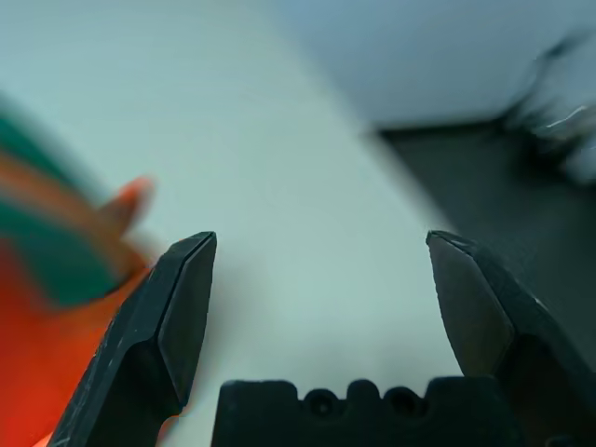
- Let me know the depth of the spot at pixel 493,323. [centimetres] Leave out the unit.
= 8.3
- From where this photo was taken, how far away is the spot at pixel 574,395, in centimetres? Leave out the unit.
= 6.4
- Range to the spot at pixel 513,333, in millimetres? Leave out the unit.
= 75
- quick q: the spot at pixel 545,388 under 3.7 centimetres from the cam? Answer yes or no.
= no
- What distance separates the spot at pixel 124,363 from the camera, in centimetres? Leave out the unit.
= 7.1
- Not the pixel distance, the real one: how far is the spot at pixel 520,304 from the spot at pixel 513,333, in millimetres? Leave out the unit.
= 10
